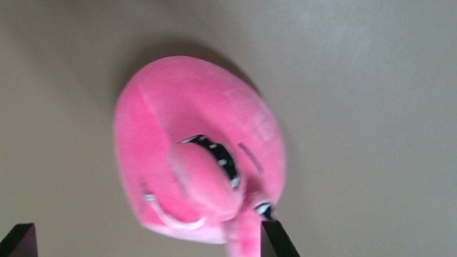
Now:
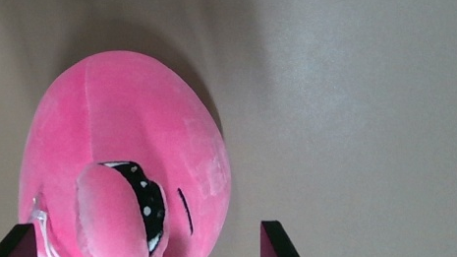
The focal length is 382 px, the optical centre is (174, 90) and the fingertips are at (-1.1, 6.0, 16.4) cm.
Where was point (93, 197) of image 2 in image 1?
[183, 163]
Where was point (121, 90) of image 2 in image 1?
[171, 88]
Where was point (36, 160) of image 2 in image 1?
[130, 162]
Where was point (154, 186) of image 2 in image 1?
[221, 146]
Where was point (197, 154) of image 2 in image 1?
[243, 114]
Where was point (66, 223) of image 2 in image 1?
[168, 196]
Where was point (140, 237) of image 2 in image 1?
[223, 179]
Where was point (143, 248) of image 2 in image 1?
[228, 185]
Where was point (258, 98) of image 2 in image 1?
[277, 54]
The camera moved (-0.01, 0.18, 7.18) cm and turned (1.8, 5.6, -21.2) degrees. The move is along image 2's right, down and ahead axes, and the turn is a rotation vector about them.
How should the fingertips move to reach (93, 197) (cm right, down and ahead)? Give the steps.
Same point in image 1: (183, 163)
Lens distortion: small
Without the rotation = (183, 163) rotated by (-1.8, -5.6, 21.2) degrees = (117, 167)
Shift in y = 167 - 197 = -30 px
Pixels from centre = 167 - 90 = 77 px
Depth = (focal length × move down - pixels from centre × move ahead) / shift = (382 × 0.18 - 77 × 7.18) / (-30) = (68.76 - 552.86) / (-30) = -484.1 / (-30) = 16.1 cm
Right of the camera = (x - centre x) × depth / focal length = (93 - 174) × 16.1 / 382 = -3.4 cm
Down from the camera = (y - centre y) × depth / focal length = (197 - 90) × 16.1 / 382 = 4.5 cm
From the fingertips = (right, down, depth) - fingertips = (-3.4, 4.5, 16.1) - (-1.1, 6.0, 16.4) = (-2.3, -1.5, -0.3) cm
Between the fingers? maybe
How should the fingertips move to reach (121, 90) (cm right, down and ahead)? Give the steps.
Same point in image 1: (171, 88)
Lens distortion: small, but the parallax is too slight for a reliable depth
Depth ≈ 24.7 cm
Right of the camera = (x - centre x) × depth / focal length = (121 - 174) × 24.7 / 382 = -3.4 cm
Down from the camera = (y - centre y) × depth / focal length = (90 - 90) × 24.7 / 382 = 0.0 cm
From the fingertips = (right, down, depth) - fingertips = (-3.4, 0.0, 24.7) - (-1.1, 6.0, 16.4) = (-2.3, -6.0, 8.3) cm
Between the fingers? no
